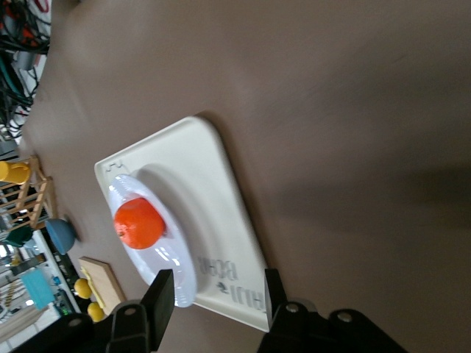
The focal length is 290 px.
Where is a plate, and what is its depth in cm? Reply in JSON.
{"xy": [169, 253], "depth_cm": 47.4}
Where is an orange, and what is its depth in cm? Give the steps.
Location: (140, 226)
Opposite edges: (120, 206), (155, 241)
Span in the image = √((155 - 120)² + (241 - 206)²) = 49 px
Actual span ≈ 7.2 cm
Depth = focal length × actual span / span in the image = 290 × 7.2 / 49 = 42.6 cm
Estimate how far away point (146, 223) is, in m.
0.407
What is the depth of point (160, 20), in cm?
28.6
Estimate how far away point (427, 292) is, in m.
0.199
